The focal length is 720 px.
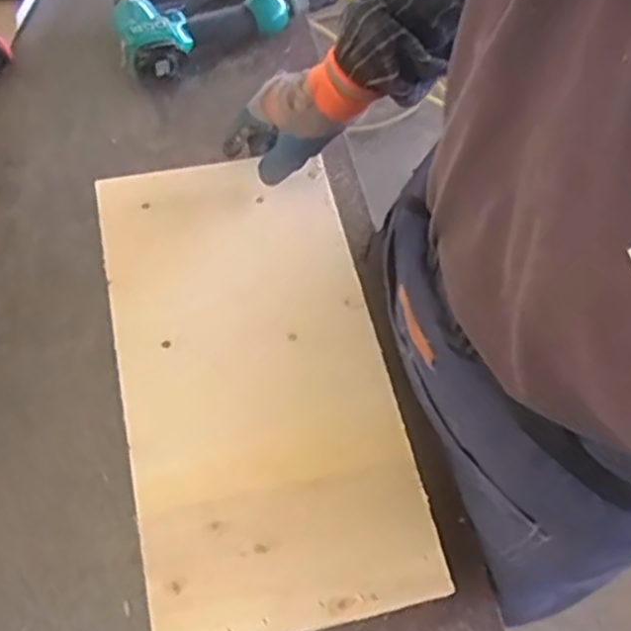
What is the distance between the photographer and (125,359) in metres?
0.618

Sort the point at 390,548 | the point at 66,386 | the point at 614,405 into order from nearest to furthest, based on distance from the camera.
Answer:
the point at 614,405 < the point at 390,548 < the point at 66,386

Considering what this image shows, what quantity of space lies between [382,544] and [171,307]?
0.274 m

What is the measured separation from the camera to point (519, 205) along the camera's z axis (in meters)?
0.350

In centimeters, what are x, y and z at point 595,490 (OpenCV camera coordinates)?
(17.4, 10.8, 45.5)

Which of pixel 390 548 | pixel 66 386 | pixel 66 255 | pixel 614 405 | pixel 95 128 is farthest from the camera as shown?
pixel 95 128

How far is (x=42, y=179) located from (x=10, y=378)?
0.755 feet

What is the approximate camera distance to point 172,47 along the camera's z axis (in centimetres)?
77.2

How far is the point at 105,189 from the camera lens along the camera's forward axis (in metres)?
0.703

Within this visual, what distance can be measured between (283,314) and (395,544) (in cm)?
22.2

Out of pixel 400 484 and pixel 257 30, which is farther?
pixel 257 30

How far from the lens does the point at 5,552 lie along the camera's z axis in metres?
0.577

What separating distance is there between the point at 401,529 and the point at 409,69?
37.2 centimetres

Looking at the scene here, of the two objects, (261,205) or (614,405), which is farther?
(261,205)

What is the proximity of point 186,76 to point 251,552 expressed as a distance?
52.0 cm

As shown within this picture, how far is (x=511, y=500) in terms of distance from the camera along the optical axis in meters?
0.505

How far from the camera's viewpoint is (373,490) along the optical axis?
58.9 centimetres

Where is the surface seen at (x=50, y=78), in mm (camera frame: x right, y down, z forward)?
(-295, -264, 795)

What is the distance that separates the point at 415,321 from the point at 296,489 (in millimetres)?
182

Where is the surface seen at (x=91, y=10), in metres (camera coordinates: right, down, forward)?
(-0.268, -0.365, 0.852)

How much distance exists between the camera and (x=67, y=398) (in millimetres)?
628

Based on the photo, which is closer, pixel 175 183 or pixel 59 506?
pixel 59 506

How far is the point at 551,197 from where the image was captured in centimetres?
32.4
